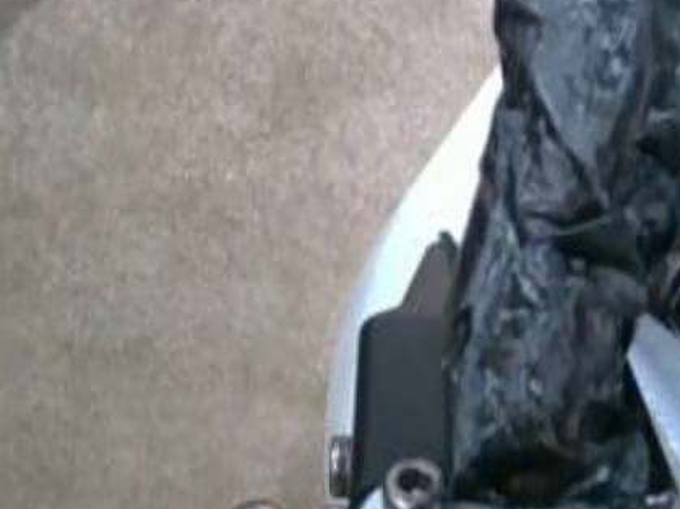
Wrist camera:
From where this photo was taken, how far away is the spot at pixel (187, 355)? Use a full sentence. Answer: Seen from the camera, the spot at pixel (187, 355) lies at a depth of 20.0 inches.
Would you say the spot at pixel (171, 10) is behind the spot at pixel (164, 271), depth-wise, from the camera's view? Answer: yes
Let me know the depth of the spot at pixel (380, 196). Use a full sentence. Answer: Measured from the camera, the spot at pixel (380, 196) is 23.1 inches away.
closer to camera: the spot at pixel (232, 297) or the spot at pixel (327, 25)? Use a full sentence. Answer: Out of the spot at pixel (232, 297) and the spot at pixel (327, 25), closest to the camera is the spot at pixel (232, 297).
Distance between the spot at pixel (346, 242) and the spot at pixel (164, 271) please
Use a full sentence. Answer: The spot at pixel (164, 271) lies at a distance from the spot at pixel (346, 242) of about 4.9 inches.
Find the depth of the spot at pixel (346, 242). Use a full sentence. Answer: The range from the camera to the spot at pixel (346, 242) is 22.3 inches.
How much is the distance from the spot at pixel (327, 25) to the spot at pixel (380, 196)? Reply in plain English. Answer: Straight-line distance, the spot at pixel (327, 25) to the spot at pixel (380, 196): 4.9 inches.
